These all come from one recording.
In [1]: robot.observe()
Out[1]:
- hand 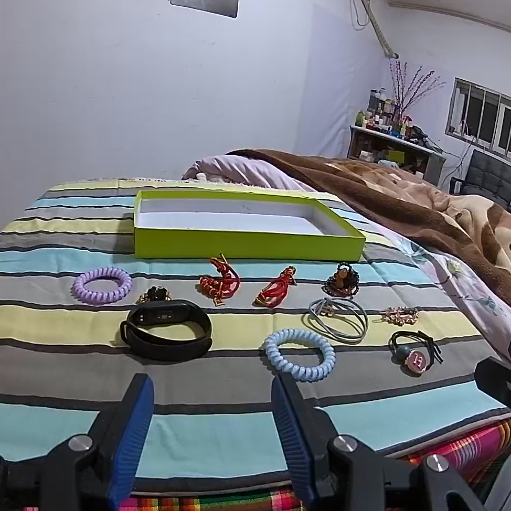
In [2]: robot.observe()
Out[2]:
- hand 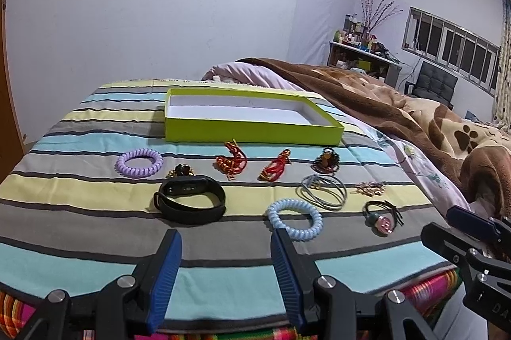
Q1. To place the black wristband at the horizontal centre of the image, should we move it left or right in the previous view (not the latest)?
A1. Right

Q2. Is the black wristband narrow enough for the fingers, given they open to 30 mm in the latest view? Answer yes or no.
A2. No

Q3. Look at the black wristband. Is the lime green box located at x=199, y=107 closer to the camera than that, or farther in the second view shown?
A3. Farther

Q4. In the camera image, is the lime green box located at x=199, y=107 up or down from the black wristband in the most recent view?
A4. Up

